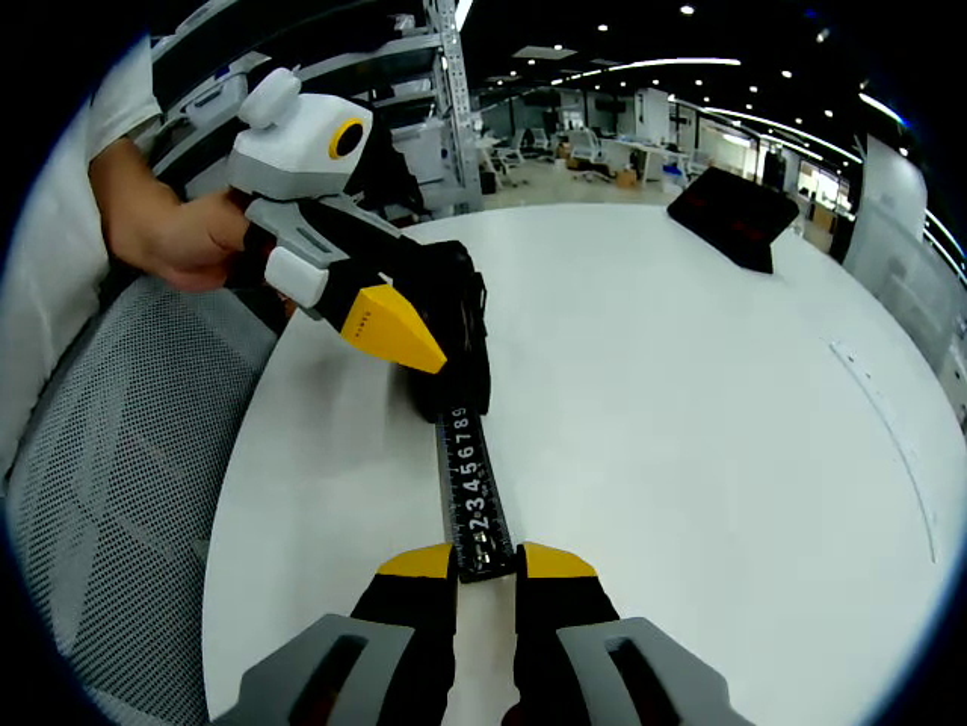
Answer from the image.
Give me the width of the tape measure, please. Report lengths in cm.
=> I'd estimate 2.1 cm.
